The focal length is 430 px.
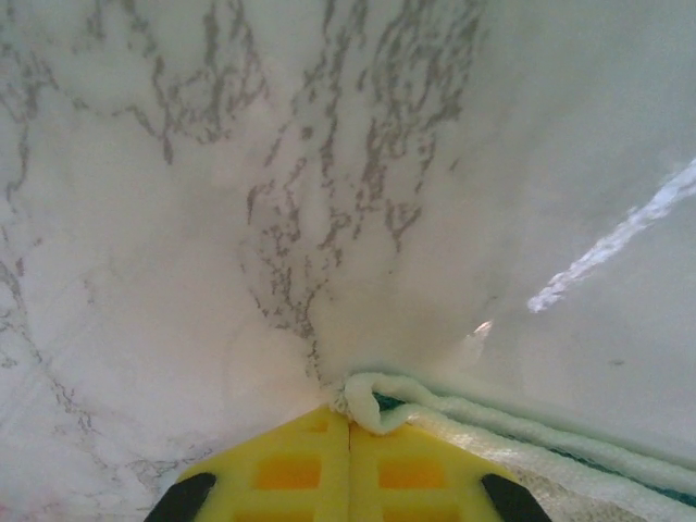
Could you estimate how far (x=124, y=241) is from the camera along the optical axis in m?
0.071

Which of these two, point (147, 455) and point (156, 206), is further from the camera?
point (147, 455)

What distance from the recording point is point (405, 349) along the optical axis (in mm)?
75

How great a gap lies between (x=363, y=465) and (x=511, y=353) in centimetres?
3.0

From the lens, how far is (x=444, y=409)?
8.2cm

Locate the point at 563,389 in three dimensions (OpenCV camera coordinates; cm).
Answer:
(3.8, 2.2, 7.4)

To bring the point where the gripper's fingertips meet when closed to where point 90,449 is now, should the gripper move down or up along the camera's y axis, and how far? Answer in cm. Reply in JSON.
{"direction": "down", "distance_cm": 2.8}

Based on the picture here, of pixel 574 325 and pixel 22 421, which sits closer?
pixel 574 325

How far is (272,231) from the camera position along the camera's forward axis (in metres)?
0.063

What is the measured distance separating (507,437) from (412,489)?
3.2 cm

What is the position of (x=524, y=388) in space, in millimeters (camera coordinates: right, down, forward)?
(32, 22, 76)

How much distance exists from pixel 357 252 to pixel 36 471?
199 mm

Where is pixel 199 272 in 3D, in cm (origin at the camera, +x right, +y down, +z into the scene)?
(-2.5, 0.1, 7.2)

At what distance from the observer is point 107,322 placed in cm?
8.9

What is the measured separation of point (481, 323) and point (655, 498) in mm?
52

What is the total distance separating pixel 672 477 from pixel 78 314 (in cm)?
12.1

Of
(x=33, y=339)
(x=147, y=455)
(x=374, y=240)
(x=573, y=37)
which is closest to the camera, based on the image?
(x=573, y=37)

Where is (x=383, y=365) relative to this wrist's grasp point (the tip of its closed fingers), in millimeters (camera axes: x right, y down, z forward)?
(6, -17, -13)

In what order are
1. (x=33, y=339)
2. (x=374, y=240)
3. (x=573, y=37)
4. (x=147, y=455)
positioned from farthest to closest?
(x=147, y=455), (x=33, y=339), (x=374, y=240), (x=573, y=37)

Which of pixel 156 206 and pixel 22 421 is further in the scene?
pixel 22 421

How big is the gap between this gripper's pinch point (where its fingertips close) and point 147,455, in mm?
85

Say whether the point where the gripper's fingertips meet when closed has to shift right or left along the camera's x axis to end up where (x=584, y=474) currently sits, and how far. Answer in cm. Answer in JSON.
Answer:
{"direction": "right", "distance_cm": 4.5}

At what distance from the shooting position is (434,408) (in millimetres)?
82

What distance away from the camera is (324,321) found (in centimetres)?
7.5

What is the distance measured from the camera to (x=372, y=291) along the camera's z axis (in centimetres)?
6.7

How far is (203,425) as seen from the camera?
0.375 feet

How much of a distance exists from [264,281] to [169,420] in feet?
0.230
